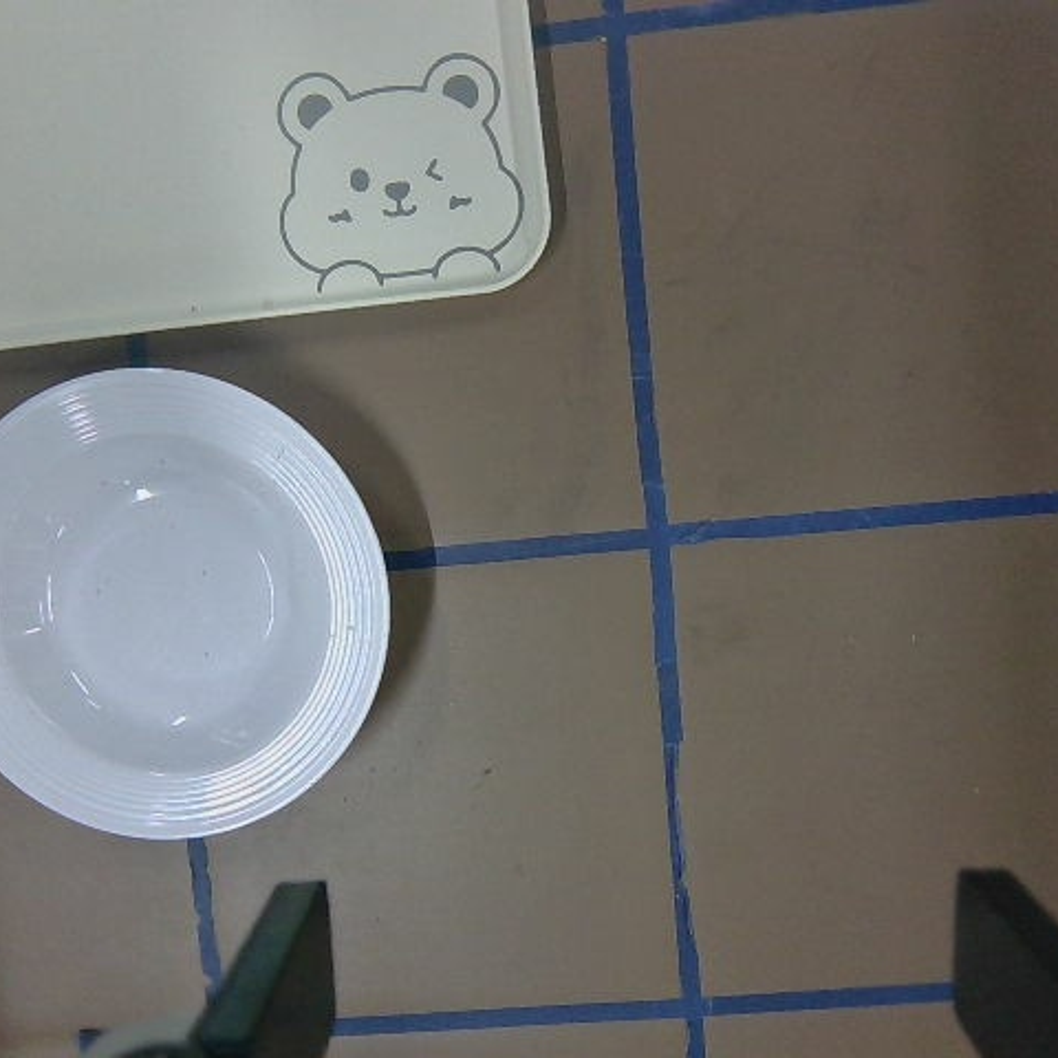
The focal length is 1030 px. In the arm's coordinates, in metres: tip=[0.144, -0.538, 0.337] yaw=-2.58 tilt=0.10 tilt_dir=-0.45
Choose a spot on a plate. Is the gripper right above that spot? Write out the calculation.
Plate: at (155, 589)
Spot straight below the gripper: (624, 627)
Offset right in the image ~ -0.230 m
Offset up in the image ~ 0.024 m
Image right, in the arm's axes = (cos(yaw), sin(yaw)) = (cos(-2.58), sin(-2.58)) = (-0.846, -0.533)
Image up, in the arm's axes = (-sin(yaw), cos(yaw)) = (0.533, -0.846)
Move = offset right * image right + offset up * image up = -0.230 * (-0.846, -0.533) + 0.024 * (0.533, -0.846) = (0.207, 0.102) m
New position = tip + move = (0.144, -0.538) + (0.207, 0.102) = (0.351, -0.436) m
Length of the move = sqrt(0.207**2 + 0.102**2) = 0.231 m
Lined up (within 0.02 m)? 0.231 >= 0.02, so no
